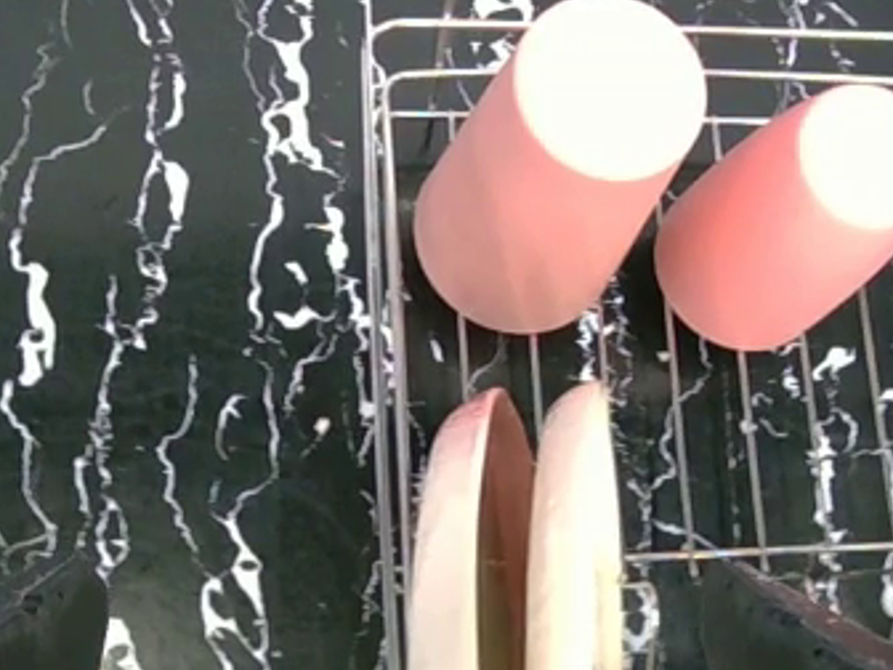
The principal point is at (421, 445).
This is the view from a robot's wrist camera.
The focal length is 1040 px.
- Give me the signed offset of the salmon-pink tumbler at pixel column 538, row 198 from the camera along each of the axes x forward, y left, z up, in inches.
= (12.8, -1.4, 3.1)
